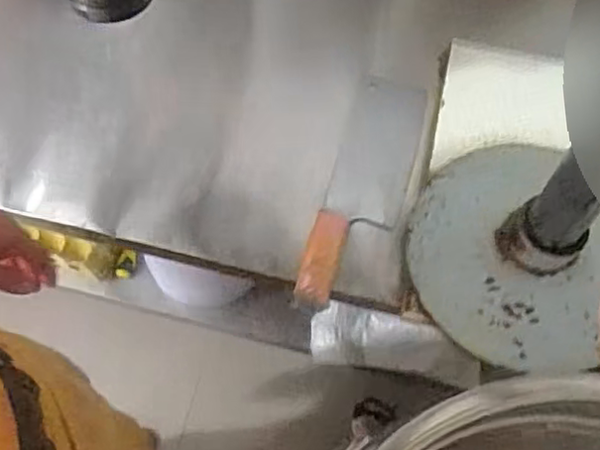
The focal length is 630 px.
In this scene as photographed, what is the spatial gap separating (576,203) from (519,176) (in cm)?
12.7

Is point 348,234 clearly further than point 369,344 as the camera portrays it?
No

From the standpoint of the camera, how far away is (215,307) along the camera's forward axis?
1.139 m

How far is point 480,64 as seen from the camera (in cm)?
69.3

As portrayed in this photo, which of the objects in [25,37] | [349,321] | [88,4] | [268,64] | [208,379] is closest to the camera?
[88,4]

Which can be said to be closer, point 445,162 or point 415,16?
point 445,162

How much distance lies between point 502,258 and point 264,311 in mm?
608

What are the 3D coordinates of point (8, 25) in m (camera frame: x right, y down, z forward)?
(-0.347, -0.238, 0.746)

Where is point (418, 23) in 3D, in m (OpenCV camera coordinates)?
(0.150, -0.256, 0.800)

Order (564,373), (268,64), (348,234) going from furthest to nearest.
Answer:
(268,64)
(348,234)
(564,373)

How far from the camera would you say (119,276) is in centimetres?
117.8

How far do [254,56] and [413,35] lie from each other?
0.227m

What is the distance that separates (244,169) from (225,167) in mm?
23

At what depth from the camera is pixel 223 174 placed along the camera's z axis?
28.00 inches

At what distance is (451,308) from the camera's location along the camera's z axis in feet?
1.904

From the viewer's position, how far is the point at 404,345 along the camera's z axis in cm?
108.5

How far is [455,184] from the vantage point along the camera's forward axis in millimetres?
629

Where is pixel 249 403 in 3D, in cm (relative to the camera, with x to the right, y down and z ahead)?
(-10.2, 36.1, 126.8)

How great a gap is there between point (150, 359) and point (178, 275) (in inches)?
9.50

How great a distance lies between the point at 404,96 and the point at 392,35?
0.174 metres

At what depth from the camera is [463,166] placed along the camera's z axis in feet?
2.105

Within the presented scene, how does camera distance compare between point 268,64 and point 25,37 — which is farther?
point 268,64

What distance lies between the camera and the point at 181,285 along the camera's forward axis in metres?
1.125
